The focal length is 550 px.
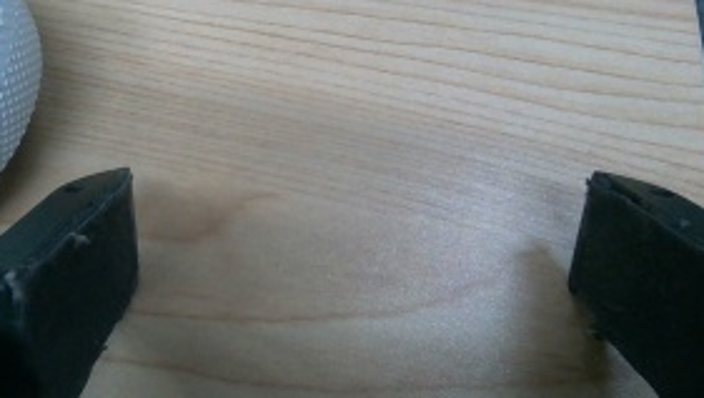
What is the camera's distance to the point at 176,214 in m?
0.107

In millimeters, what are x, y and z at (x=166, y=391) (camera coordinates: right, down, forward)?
(-32, 34, 93)

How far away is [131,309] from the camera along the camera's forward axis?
9.9cm

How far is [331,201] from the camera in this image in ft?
0.363

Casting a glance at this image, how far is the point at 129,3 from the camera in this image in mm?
128

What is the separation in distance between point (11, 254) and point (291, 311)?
5.1 cm

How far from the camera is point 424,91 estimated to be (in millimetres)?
123

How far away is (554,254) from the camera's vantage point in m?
0.110

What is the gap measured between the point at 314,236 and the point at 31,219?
0.052 meters

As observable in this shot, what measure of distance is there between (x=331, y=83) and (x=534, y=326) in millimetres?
65

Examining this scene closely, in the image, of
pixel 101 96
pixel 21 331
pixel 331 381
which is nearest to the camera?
pixel 21 331

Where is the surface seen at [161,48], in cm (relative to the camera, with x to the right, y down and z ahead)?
(-4.5, -3.6, 12.3)

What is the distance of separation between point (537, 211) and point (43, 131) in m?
0.106

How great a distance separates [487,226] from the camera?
11.1 centimetres

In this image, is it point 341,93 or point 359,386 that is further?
point 341,93

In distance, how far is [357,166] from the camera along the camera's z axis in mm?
114

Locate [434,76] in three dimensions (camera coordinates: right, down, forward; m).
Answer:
(0.019, -0.028, 0.125)

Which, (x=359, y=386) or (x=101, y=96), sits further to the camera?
(x=101, y=96)

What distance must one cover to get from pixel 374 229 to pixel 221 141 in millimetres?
37

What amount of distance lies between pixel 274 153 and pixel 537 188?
5.5 centimetres

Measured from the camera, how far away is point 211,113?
0.384ft

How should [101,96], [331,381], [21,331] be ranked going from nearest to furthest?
[21,331]
[331,381]
[101,96]

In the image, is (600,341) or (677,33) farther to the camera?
(677,33)
